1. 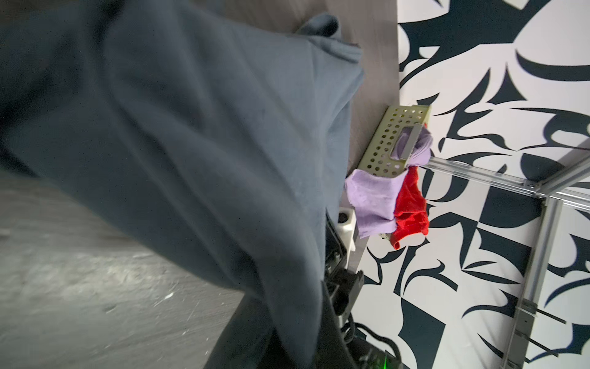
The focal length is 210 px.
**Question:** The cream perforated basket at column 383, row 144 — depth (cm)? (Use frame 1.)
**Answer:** 42.4 cm.

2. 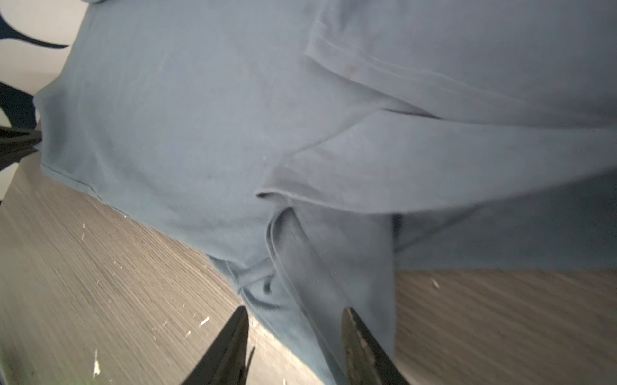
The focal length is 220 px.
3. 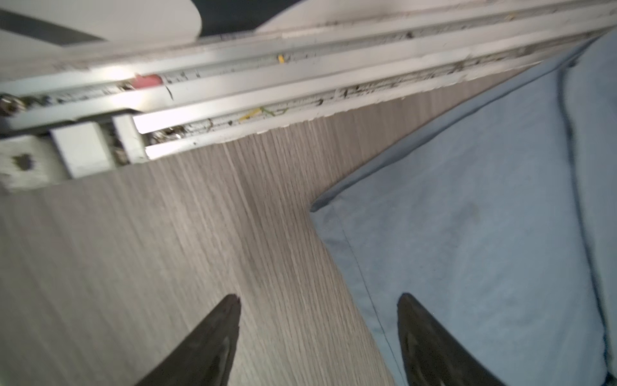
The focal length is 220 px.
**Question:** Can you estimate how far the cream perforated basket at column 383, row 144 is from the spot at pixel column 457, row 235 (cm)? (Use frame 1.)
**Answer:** 53.0 cm.

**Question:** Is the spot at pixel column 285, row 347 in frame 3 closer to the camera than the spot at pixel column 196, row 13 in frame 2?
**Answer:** Yes.

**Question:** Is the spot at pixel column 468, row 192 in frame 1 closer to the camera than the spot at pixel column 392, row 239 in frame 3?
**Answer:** No.

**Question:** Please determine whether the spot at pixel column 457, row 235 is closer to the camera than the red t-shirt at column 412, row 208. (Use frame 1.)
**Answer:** No.

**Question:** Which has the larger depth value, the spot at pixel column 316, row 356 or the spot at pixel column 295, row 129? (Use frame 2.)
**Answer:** The spot at pixel column 295, row 129.

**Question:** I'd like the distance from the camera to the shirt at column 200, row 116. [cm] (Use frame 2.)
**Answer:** 19.2 cm.

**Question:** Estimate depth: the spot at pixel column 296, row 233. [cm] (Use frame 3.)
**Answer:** 14.5 cm.

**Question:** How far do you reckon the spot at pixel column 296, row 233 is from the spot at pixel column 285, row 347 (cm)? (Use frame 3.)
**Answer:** 7.9 cm.

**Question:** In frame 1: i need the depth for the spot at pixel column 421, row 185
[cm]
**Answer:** 80.8 cm.

